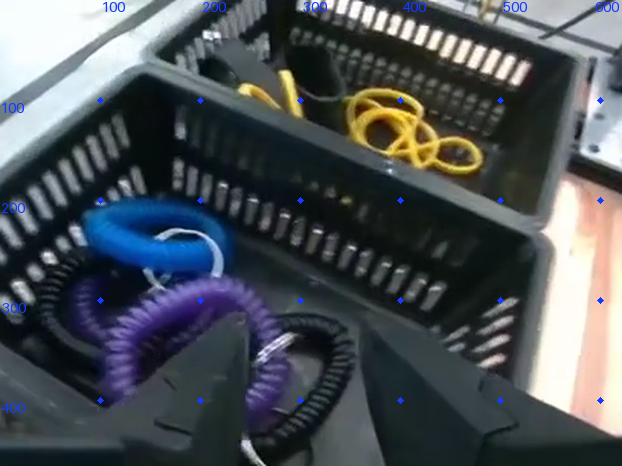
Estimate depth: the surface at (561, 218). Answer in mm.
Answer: 442 millimetres
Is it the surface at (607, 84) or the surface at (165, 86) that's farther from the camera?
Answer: The surface at (607, 84)
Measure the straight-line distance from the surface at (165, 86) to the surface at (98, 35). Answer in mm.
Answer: 1897 millimetres
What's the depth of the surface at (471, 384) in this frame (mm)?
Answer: 74 millimetres
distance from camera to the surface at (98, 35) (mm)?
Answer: 1780 millimetres
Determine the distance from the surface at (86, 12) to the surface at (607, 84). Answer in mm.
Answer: 1897 millimetres
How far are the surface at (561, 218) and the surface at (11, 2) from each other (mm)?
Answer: 2147 millimetres
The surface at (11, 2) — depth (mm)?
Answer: 1824 millimetres
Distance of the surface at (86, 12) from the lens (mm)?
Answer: 1850 millimetres
